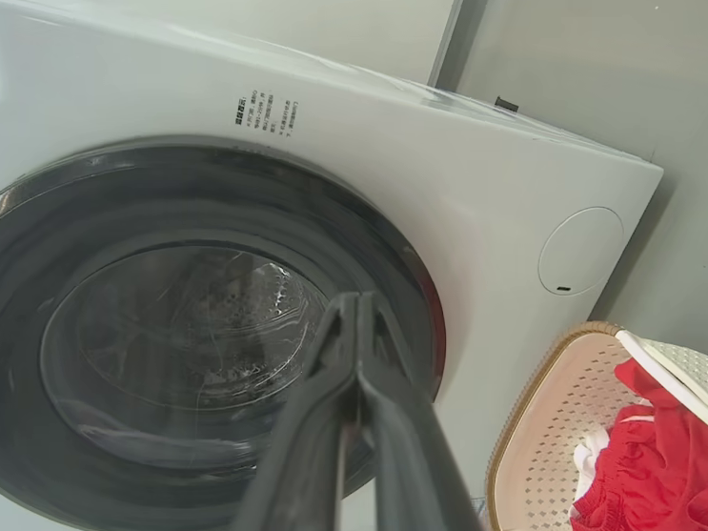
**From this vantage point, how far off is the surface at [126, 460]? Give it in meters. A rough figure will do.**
0.53 meters.

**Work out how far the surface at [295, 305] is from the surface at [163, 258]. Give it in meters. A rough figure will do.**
0.14 meters.

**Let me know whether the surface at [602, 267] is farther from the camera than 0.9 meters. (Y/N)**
N.

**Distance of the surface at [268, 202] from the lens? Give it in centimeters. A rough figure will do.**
41 centimeters.

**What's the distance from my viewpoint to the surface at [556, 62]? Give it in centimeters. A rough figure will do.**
75 centimeters.

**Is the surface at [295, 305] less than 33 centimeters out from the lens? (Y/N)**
N.

